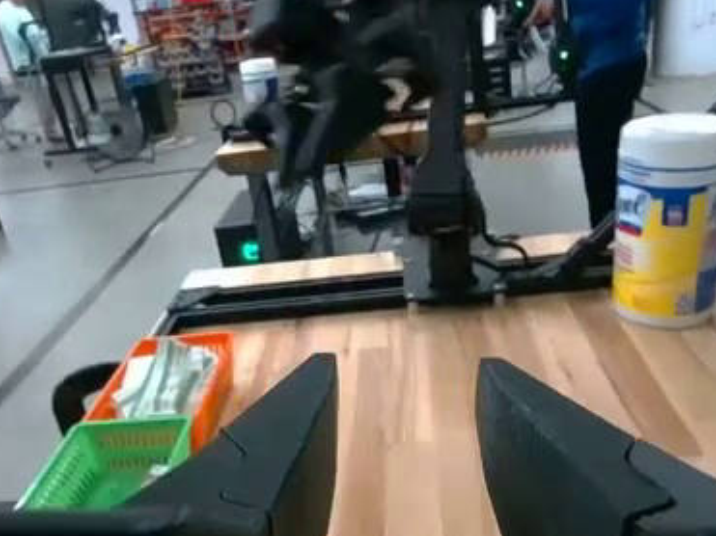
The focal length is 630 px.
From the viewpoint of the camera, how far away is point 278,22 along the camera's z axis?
44.6 cm

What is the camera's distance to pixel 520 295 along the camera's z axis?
78.3 cm

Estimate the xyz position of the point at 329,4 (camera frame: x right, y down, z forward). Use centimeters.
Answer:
(-2.1, -19.1, 45.7)

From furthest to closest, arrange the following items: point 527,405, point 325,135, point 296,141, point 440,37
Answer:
point 440,37 > point 296,141 > point 325,135 > point 527,405

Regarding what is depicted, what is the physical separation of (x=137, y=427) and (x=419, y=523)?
259 millimetres

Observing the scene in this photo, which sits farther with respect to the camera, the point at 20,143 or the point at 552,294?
the point at 20,143

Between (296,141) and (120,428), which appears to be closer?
(296,141)

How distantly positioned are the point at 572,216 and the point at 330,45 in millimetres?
2712

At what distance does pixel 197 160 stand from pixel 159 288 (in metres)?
2.321

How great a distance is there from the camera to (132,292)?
3.036 m

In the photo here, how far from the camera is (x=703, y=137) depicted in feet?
1.913

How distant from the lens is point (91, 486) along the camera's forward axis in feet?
1.802

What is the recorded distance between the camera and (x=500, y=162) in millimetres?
3913

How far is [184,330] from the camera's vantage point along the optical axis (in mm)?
818

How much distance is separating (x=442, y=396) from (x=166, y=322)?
0.387 m

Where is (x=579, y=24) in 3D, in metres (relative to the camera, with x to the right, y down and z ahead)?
(0.656, -0.722, 1.858)

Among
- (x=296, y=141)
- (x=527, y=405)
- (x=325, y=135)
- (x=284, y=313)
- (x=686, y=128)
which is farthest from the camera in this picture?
(x=284, y=313)

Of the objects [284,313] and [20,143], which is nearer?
[284,313]

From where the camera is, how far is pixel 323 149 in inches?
17.23

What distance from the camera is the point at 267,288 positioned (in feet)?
2.835

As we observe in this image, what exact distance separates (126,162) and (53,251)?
5.844 ft

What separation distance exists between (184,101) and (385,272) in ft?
18.924

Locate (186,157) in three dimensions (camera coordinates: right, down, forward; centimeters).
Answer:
(-144.2, -92.8, 527.6)
